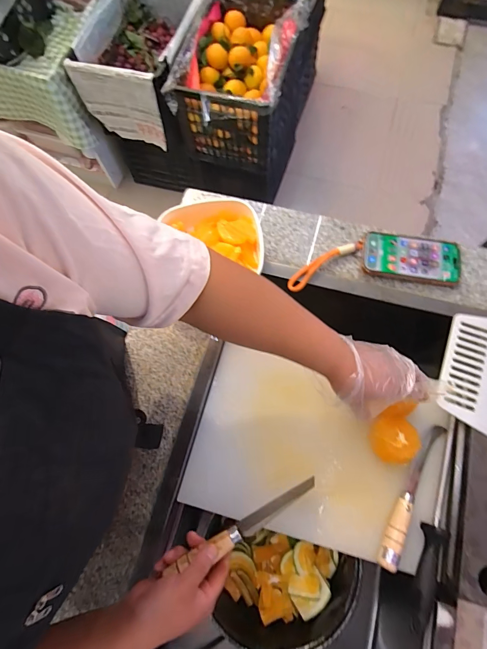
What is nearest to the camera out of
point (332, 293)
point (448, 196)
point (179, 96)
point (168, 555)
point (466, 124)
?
point (168, 555)

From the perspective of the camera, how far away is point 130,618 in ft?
1.110

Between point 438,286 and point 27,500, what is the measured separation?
57.0cm

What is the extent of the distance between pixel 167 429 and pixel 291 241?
355 millimetres

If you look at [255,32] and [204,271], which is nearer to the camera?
[204,271]

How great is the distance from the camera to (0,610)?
202mm

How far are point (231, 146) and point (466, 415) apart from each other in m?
1.121

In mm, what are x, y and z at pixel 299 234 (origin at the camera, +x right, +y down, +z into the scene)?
(94, -151, 577)

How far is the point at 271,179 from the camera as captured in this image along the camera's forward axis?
1339mm

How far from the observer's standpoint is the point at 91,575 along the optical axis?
17.29 inches

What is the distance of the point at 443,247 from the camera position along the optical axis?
1.767 feet

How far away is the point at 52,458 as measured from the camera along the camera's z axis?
0.219 metres

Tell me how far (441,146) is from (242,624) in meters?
1.967

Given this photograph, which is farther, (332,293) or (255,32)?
(255,32)

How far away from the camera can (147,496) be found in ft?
1.523

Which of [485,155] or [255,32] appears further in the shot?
[485,155]

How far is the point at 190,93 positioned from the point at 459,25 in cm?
193.3

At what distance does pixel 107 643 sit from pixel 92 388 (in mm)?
268

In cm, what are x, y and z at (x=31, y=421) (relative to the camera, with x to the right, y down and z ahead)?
(-12.9, 5.9, 20.9)

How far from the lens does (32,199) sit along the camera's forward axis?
7.95 inches

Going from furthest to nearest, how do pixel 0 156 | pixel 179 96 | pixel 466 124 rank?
pixel 466 124, pixel 179 96, pixel 0 156

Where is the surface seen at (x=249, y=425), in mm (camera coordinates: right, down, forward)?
(8, 146, 498)

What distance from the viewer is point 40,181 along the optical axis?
208 mm
